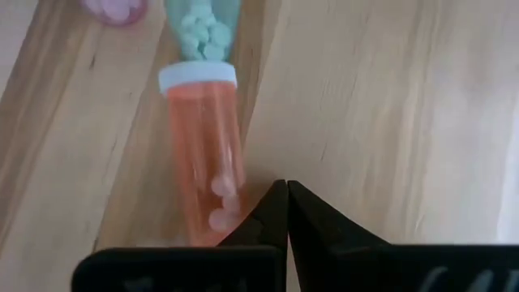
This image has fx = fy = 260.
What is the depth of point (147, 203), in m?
0.098
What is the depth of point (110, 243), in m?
0.095
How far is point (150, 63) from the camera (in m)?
0.102
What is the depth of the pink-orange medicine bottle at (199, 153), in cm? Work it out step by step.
True span ≈ 2.6 cm
Edges: (174, 158), (240, 146)
Apparent span = sqrt((240 - 174)^2 + (158 - 146)^2) = 67 px
Depth = focal length * true span / apparent span = 260 * 2.6 / 67 = 10.1 cm
